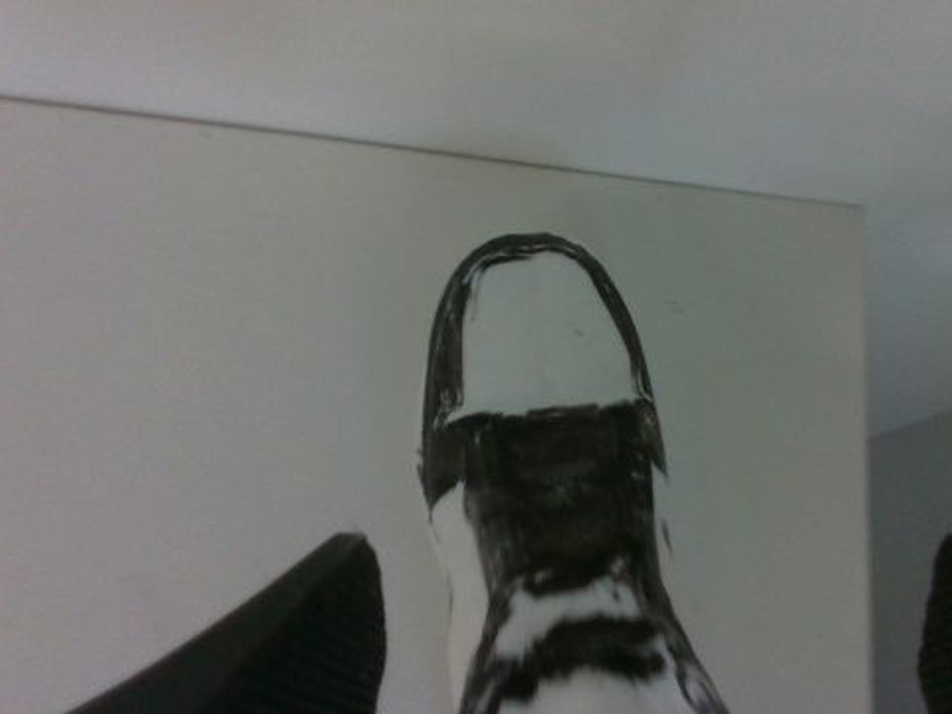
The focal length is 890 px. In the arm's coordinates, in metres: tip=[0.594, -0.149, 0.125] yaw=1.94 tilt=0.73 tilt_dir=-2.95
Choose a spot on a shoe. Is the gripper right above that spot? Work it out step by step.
Shoe: pixel (548, 476)
Where the gripper would land: (612, 624)
Gap right in the picture ≈ -0.010 m
Gap up in the picture ≈ 0.026 m
Picture right, in the arm's axes = (cos(yaw), sin(yaw)) = (cos(1.94), sin(1.94)) = (-0.361, 0.933)
Picture up, in the arm's axes = (-sin(yaw), cos(yaw)) = (-0.933, -0.361)
Move = gap right * picture right + gap up * picture up = -0.010 * (-0.361, 0.933) + 0.026 * (-0.933, -0.361) = (-0.021, -0.019) m
Goal = tip + move = (0.594, -0.149) + (-0.021, -0.019) = (0.573, -0.168) m
Distance to move = sqrt((-0.021)^2 + (-0.019)^2) = 0.028 m
Lined up (within 0.02 m)? 0.028 >= 0.02, so no
